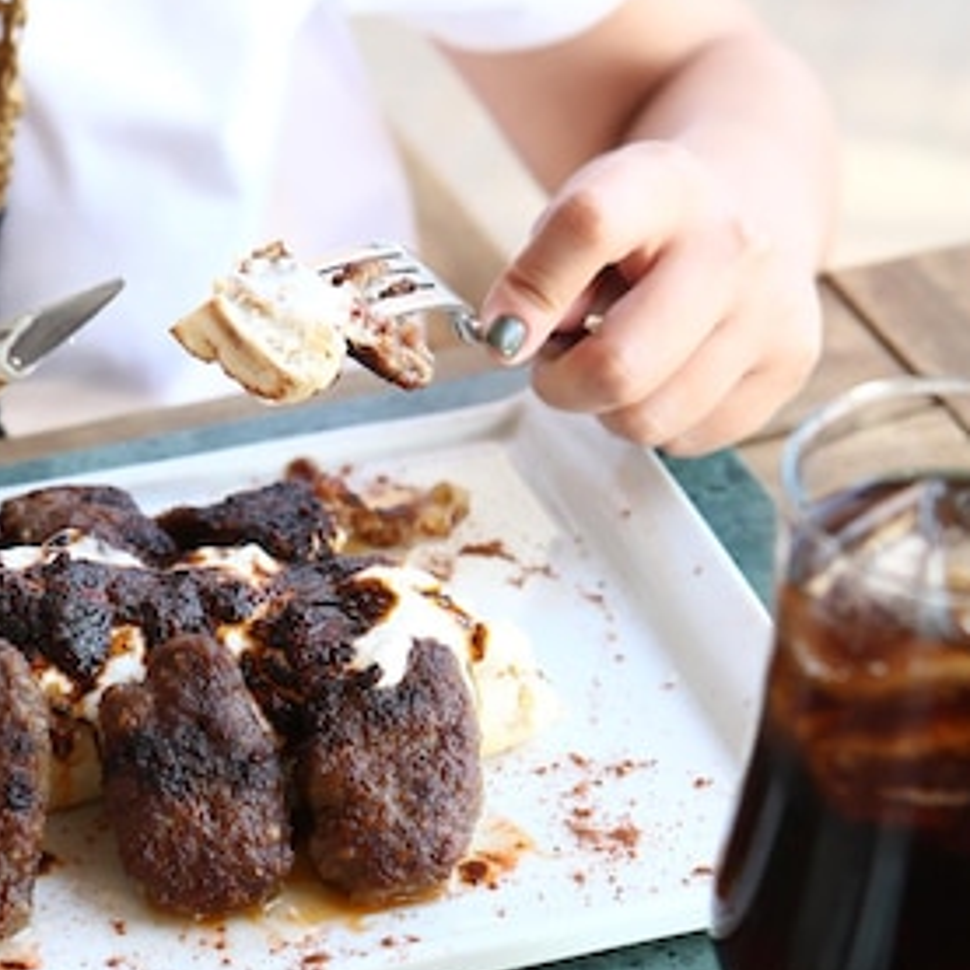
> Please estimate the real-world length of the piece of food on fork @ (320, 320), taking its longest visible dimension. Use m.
0.076 meters
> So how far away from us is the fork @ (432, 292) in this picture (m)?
1.062 meters
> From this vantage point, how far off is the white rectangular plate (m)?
0.961 meters
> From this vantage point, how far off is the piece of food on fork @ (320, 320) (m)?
1.041 meters
